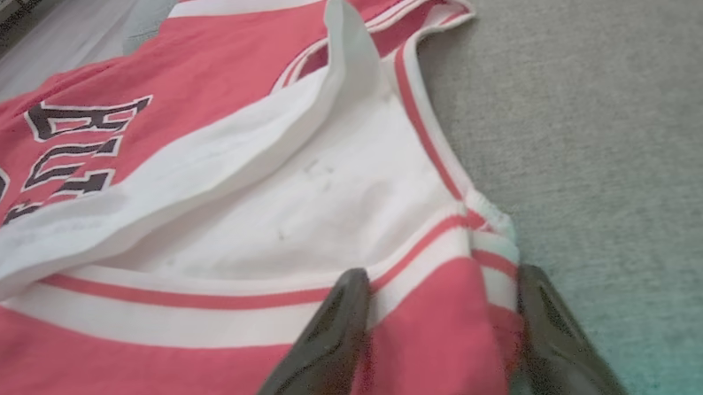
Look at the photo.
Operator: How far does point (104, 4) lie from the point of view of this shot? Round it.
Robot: 240 centimeters
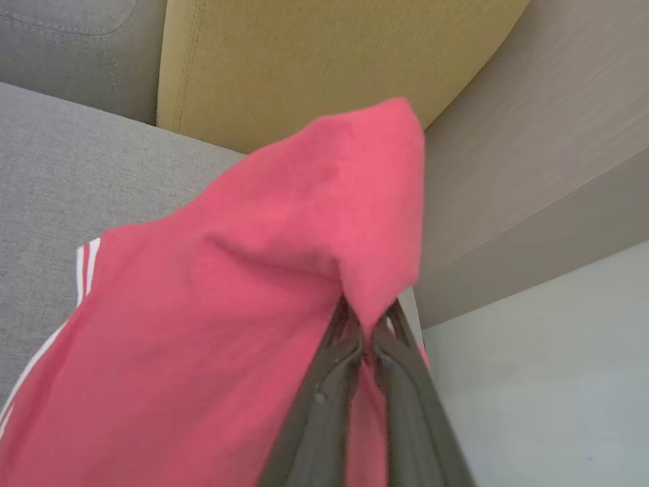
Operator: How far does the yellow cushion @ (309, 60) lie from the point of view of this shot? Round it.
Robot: 33 centimeters
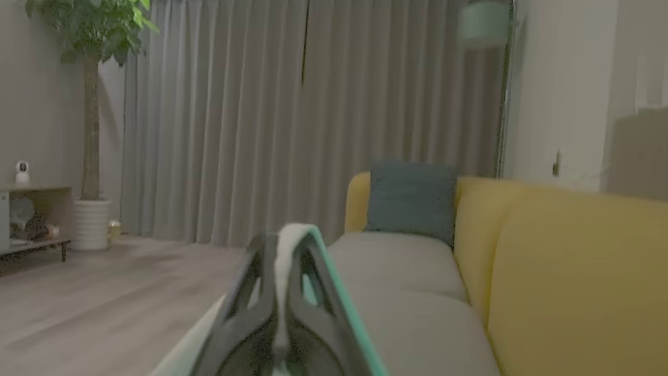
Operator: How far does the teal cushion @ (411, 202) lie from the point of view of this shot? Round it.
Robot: 260 centimeters
